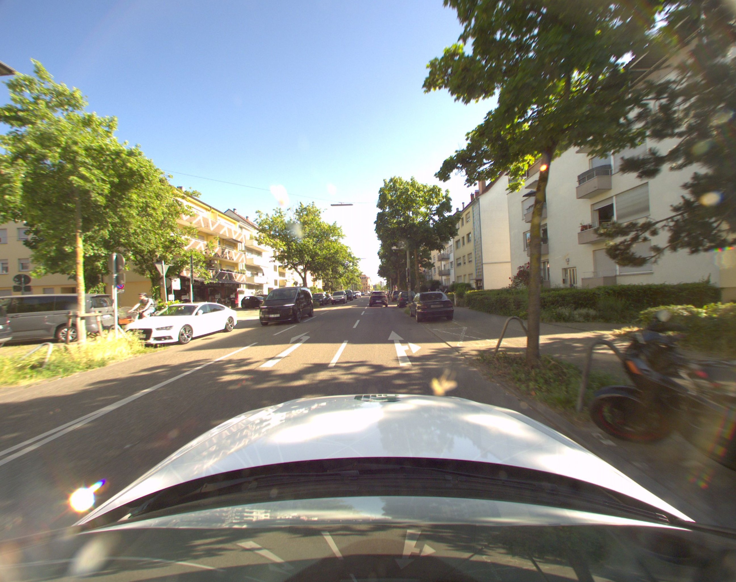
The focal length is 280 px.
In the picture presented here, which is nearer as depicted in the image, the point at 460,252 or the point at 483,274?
the point at 483,274

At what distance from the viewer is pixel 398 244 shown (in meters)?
22.9

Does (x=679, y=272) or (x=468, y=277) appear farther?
(x=468, y=277)

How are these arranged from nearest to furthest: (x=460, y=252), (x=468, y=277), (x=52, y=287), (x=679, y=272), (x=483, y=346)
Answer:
(x=483, y=346)
(x=679, y=272)
(x=52, y=287)
(x=468, y=277)
(x=460, y=252)

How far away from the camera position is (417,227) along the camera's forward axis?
15.9m

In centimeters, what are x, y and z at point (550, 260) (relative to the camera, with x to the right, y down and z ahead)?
(1374, -223, 2132)

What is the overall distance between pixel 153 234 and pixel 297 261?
1535 cm

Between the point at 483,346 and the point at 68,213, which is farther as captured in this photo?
the point at 68,213

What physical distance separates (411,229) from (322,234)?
708 inches

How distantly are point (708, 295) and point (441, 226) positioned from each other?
1124 cm

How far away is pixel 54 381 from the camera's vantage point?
571cm

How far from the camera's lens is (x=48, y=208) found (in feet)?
25.4

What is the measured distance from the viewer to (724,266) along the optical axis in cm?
1092

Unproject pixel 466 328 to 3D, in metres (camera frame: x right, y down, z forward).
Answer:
(3.50, 1.43, 10.25)

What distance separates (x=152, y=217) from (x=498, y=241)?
33000 mm

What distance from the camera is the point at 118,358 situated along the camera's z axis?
7.42m

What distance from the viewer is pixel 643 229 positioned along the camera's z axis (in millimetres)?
6367

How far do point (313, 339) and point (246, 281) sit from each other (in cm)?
3248

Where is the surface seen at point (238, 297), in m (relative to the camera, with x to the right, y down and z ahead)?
(-18.34, 1.15, 37.56)

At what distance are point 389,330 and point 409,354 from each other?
13.0 feet

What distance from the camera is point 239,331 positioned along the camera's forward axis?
40.5 ft

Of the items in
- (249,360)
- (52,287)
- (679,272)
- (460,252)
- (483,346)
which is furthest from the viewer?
(460,252)

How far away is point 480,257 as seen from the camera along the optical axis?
112 ft
